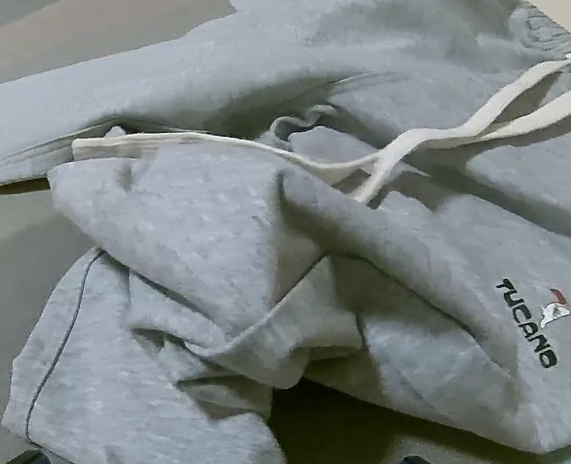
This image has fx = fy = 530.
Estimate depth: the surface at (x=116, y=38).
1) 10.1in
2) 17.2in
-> 2) 17.2in
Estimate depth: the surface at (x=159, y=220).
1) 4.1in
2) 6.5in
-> 2) 6.5in
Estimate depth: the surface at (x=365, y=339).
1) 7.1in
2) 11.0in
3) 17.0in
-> 1) 7.1in
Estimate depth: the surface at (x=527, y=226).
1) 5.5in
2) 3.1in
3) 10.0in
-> 3) 10.0in
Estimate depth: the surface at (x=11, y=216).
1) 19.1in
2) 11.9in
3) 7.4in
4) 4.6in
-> 2) 11.9in
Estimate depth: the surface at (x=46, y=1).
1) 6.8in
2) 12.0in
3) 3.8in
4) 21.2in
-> 4) 21.2in
